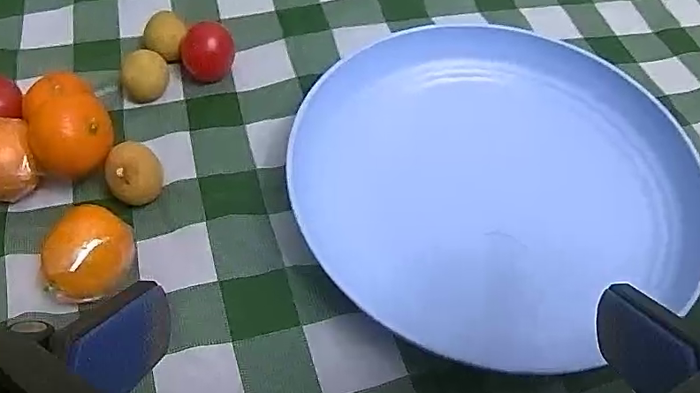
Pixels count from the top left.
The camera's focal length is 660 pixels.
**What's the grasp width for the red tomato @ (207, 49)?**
3.0 centimeters

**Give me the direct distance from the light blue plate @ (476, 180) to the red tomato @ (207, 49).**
15.4 centimeters

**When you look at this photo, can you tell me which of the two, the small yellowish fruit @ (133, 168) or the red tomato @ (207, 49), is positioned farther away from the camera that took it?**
The red tomato

